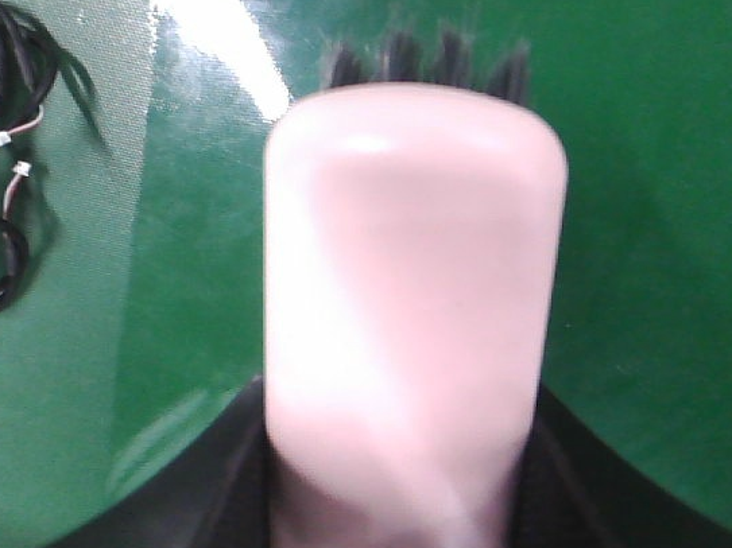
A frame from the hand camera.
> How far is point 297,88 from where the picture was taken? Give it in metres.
0.228
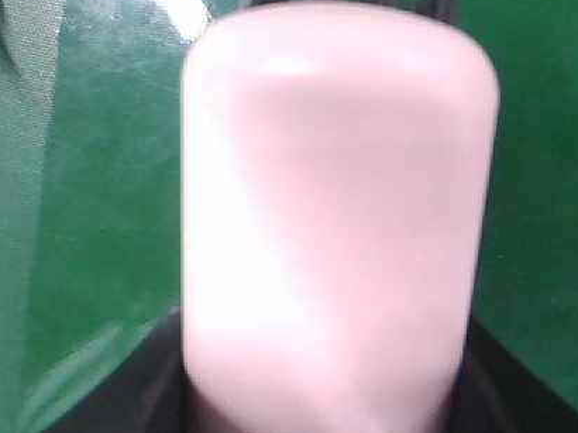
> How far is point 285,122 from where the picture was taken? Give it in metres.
0.088
